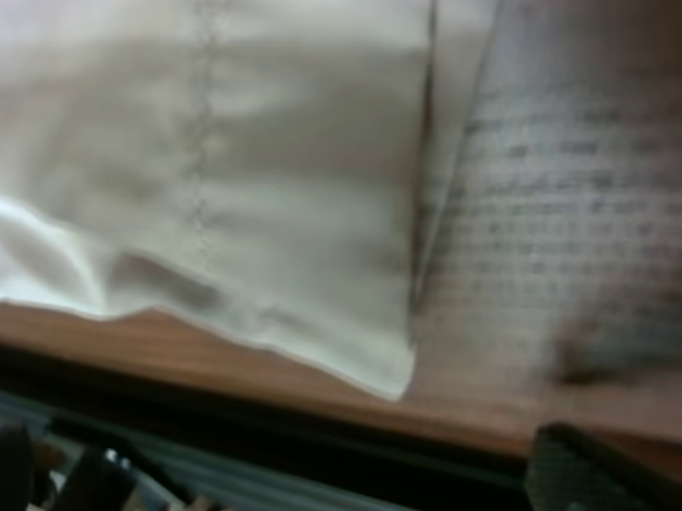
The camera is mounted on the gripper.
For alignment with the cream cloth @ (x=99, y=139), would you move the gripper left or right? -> left
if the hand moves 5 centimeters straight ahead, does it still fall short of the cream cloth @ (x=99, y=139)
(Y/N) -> N
